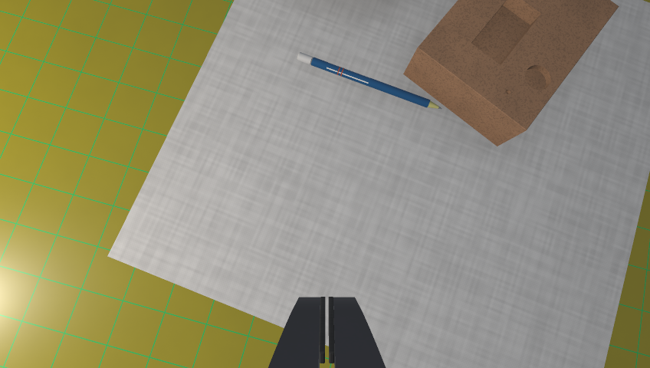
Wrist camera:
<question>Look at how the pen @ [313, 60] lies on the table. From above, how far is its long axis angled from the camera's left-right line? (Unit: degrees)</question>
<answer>~20°.</answer>
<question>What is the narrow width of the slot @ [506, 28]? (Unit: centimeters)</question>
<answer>~3.1 cm.</answer>
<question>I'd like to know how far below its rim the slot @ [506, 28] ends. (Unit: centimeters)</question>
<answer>~1.7 cm.</answer>
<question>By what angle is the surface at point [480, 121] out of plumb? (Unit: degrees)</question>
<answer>~0°.</answer>
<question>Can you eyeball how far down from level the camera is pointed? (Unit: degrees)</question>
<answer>~80°.</answer>
